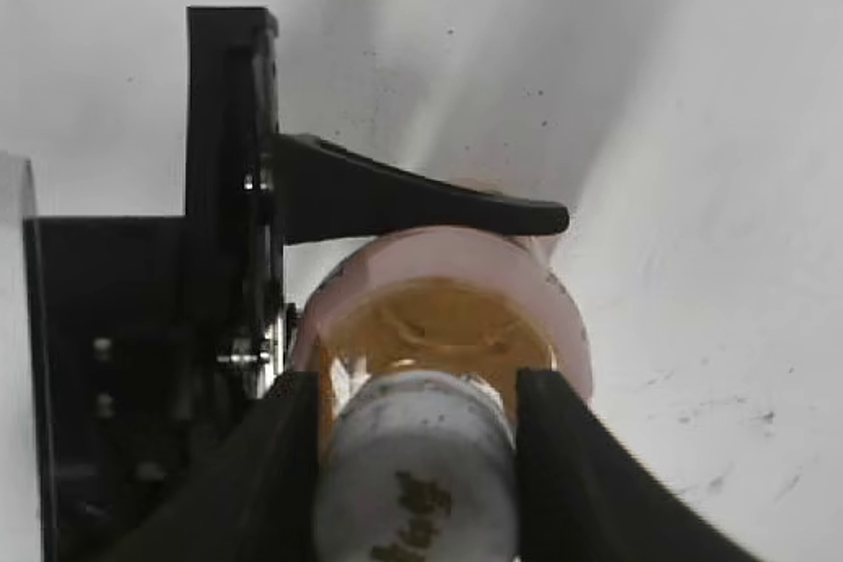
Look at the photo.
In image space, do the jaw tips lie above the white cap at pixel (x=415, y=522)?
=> yes
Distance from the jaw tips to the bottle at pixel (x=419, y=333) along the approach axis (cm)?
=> 3.0
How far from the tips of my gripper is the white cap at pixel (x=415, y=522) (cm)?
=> 1.7
